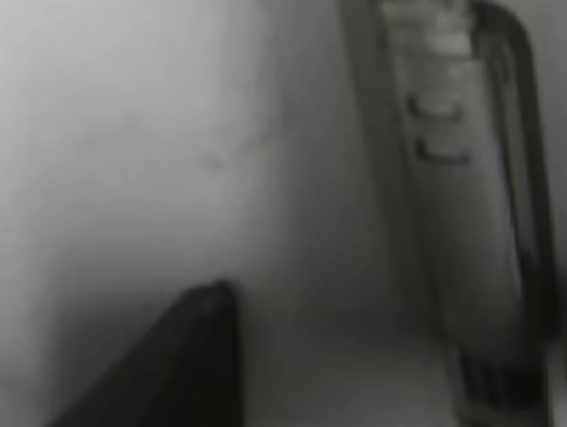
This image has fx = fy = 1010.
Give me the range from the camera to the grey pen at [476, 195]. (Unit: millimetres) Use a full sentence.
The distance between the lens and the grey pen at [476, 195] is 109 mm.
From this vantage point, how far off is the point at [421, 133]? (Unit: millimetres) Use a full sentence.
The estimated depth of the point at [421, 133] from the camera is 107 mm.
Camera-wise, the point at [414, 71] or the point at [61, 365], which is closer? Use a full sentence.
Of the point at [61, 365] and the point at [414, 71], the one nearer the lens is the point at [414, 71].
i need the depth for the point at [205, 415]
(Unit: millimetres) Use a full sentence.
The distance from the camera to the point at [205, 415] is 109 mm.
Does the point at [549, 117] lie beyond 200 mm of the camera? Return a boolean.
false
